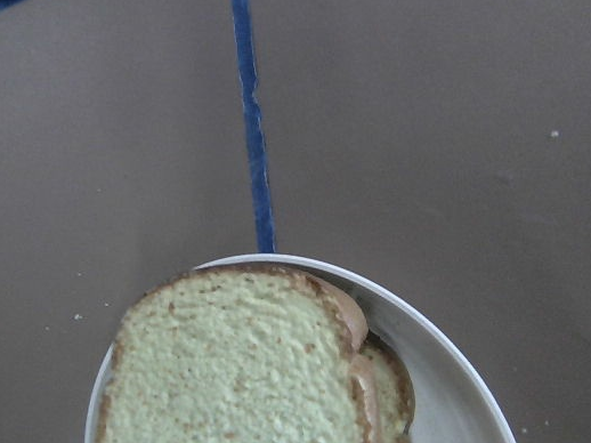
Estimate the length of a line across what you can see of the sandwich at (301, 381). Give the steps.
True span ≈ 12.4 cm
Edge pixels: (108, 381), (409, 381)
Span in pixels = 409 - 108 = 301 px
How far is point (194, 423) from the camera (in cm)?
19.9
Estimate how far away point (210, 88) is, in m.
0.274
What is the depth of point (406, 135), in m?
0.233
